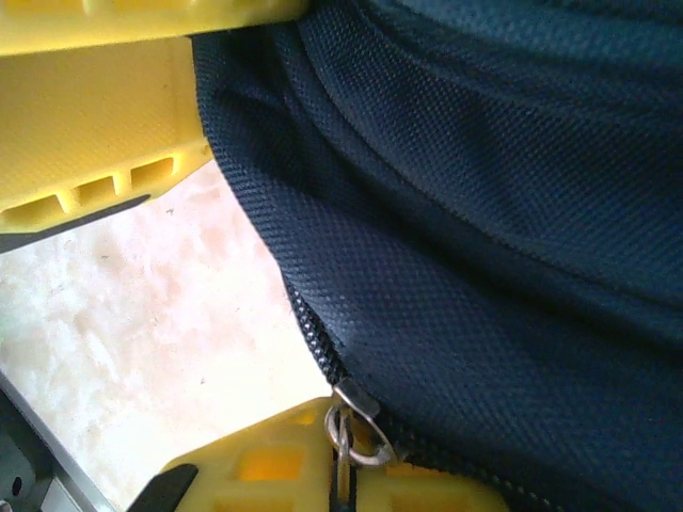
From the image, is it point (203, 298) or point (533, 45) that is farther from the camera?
point (203, 298)

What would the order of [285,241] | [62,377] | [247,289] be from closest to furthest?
1. [285,241]
2. [247,289]
3. [62,377]

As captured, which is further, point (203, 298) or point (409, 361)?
point (203, 298)

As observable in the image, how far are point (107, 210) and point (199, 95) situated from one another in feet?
0.115

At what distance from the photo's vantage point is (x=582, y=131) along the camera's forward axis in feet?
0.254

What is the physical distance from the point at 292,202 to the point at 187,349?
11.8 centimetres

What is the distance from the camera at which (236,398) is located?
0.167 m

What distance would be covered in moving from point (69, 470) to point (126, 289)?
3.96 inches

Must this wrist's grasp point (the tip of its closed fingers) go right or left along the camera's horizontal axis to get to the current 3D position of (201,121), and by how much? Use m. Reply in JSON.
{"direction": "left", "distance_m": 0.032}

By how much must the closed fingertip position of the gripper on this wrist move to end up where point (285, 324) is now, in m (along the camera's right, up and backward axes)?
(-0.022, 0.011, -0.065)

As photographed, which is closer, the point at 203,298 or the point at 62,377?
the point at 203,298

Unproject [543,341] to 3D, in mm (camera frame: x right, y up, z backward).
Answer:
(36, -14, -74)

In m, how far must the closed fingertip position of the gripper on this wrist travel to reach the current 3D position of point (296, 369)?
0.065

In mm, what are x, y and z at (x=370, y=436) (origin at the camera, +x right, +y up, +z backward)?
(5, -30, -72)

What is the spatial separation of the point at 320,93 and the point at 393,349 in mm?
57

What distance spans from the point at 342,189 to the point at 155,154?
1.57 inches

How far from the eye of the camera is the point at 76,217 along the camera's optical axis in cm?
9.2

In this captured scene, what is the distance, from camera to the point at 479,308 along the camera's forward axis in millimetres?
77

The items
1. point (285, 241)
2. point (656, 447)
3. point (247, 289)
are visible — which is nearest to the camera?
point (656, 447)

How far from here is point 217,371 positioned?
0.172 m

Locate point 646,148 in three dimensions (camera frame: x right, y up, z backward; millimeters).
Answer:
(54, 20, -74)

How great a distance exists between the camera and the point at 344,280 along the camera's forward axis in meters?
0.082

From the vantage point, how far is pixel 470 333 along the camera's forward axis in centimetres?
7.5

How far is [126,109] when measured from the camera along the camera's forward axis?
0.085 metres

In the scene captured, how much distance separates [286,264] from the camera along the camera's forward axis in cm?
8.8

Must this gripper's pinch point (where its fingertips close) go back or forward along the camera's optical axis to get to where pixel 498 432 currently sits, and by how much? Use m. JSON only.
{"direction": "back", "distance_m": 0.022}

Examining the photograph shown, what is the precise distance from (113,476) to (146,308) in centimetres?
8.2
